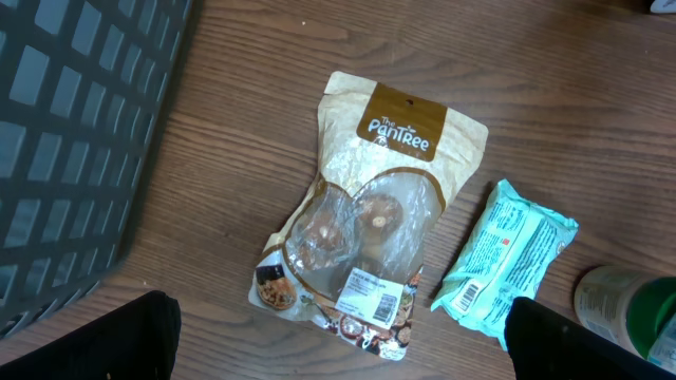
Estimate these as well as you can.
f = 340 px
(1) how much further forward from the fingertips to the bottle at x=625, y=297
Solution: 12.5 cm
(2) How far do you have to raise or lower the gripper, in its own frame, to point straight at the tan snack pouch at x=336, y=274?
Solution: Down by 11.5 cm
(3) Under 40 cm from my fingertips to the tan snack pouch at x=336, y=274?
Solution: Yep
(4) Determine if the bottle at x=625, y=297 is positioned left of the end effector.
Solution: Nope
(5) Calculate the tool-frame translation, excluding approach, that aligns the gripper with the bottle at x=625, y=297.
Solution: Right by 21.7 cm, down by 11.3 cm
